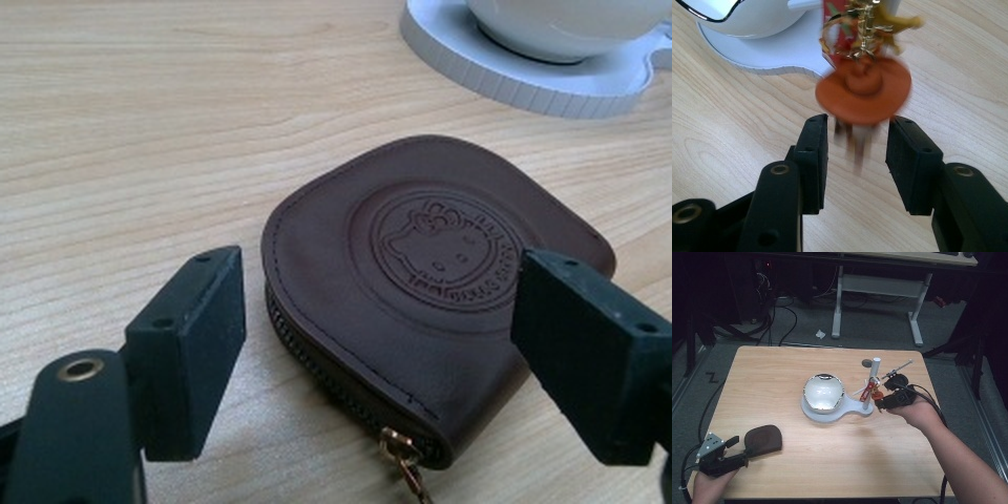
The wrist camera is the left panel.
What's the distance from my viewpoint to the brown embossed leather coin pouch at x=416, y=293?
5.0 inches.
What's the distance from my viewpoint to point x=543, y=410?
5.5 inches.
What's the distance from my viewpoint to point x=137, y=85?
8.5 inches.
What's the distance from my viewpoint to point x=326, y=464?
4.7 inches.
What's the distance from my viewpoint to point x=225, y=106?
8.5 inches.
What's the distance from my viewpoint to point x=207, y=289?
3.1 inches.
